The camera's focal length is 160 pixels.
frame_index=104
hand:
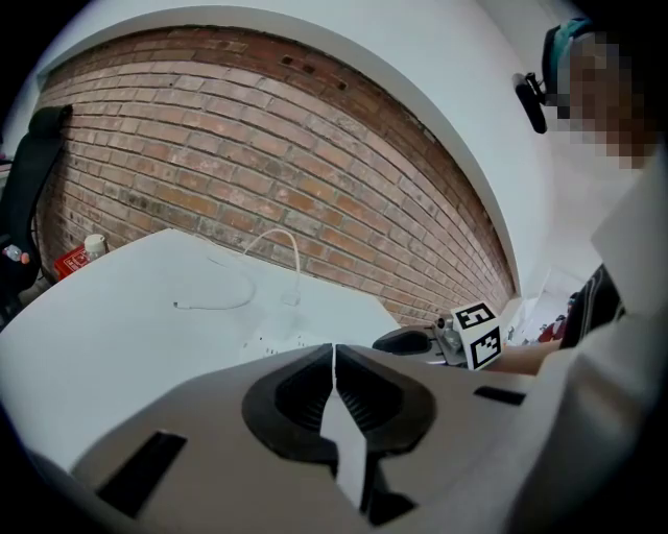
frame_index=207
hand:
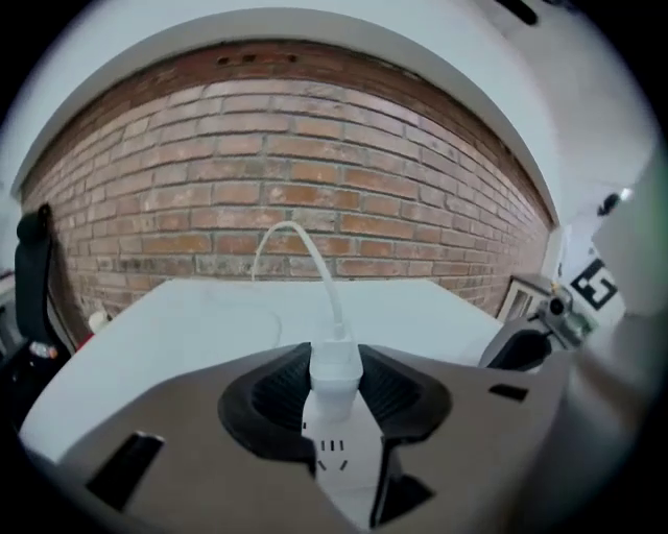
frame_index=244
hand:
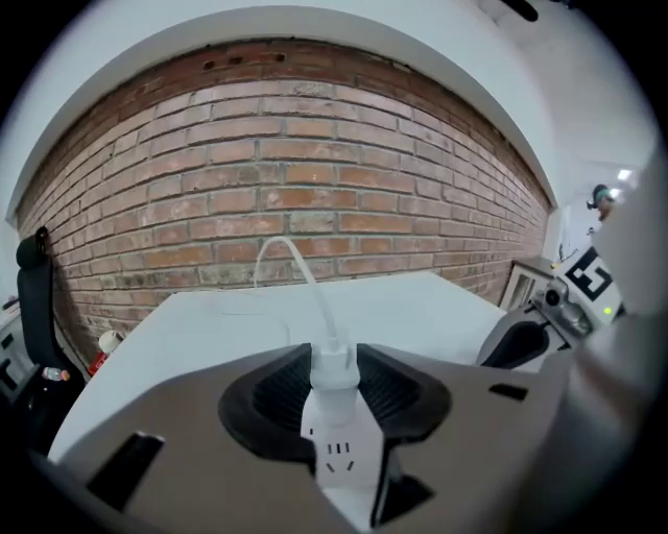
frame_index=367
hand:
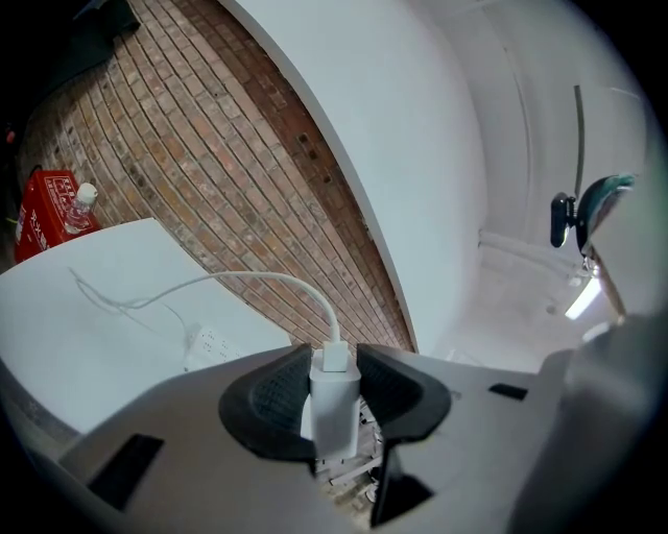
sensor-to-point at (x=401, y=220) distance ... 742 millimeters
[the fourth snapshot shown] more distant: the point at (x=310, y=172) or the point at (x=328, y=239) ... the point at (x=328, y=239)
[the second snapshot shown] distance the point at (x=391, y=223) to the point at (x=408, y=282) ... 193 millimeters
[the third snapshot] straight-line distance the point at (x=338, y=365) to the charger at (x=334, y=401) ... 31 millimeters
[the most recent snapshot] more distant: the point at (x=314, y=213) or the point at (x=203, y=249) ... the point at (x=314, y=213)
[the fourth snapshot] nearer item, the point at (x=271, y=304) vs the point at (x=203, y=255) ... the point at (x=203, y=255)
